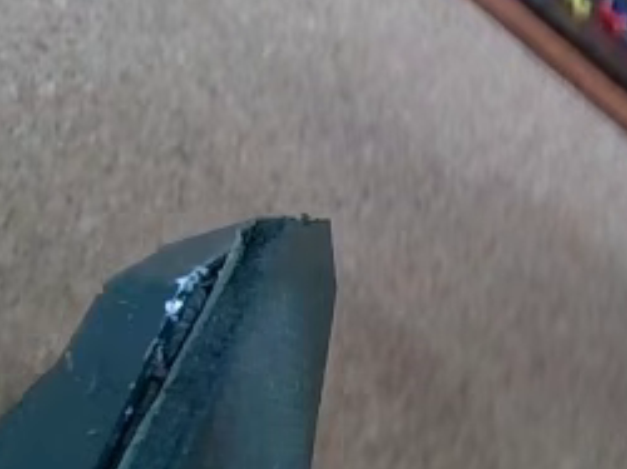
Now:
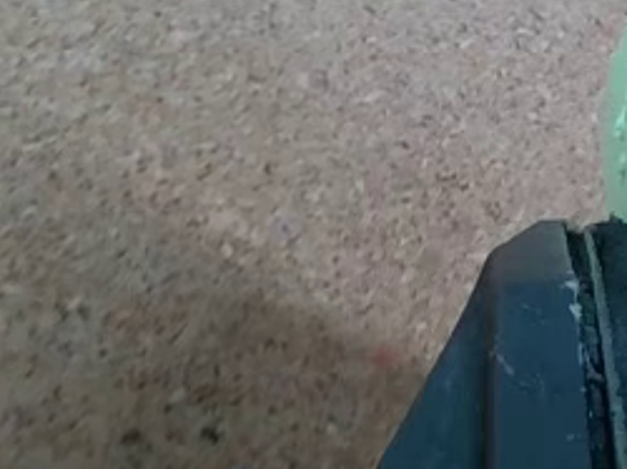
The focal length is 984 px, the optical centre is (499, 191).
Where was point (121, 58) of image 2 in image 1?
[32, 249]
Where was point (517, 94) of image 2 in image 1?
[415, 257]
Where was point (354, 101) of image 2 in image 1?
hidden
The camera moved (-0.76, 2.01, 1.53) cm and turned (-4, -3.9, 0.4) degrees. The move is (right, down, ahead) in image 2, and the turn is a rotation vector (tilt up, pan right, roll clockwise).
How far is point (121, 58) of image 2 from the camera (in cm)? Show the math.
Match in image 1: (32, 249)
Lens distortion: small
Corrected for the turn = (32, 249) rotated by (4, 3.9, -0.4) degrees = (113, 182)
Parallax in y = 182 - 58 = 124 px
Pixels from centre = 182 - 191 = -9 px
Depth = (focal length * move down - pixels from centre * move ahead) / parallax = (984 * 2.01 - (-9) * 1.53) / 124 = (1977.84 - (-13.77)) / 124 = 1991.61 / 124 = 16.1 cm
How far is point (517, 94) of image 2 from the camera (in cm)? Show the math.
Match in image 1: (415, 257)
Lens distortion: small
Corrected for the turn = (415, 257) rotated by (4, 3.9, -0.4) degrees = (483, 188)
Parallax in y = 188 - 94 = 94 px
Pixels from centre = 188 - 191 = -3 px
Depth = (focal length * move down - pixels from centre * move ahead) / parallax = (984 * 2.01 - (-3) * 1.53) / 94 = (1977.84 - (-4.59)) / 94 = 1982.43 / 94 = 21.1 cm
